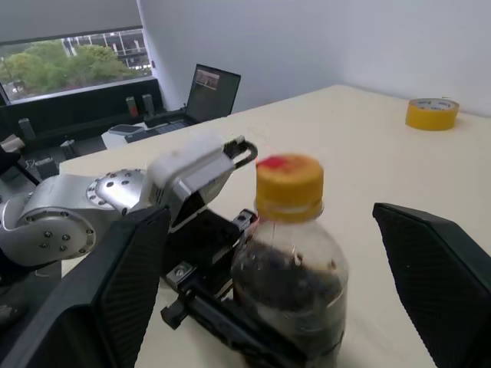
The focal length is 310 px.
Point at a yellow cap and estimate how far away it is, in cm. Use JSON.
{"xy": [290, 179], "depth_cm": 12.1}
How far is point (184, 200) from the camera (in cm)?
15.0
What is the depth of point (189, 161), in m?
0.151
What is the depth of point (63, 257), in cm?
23.5
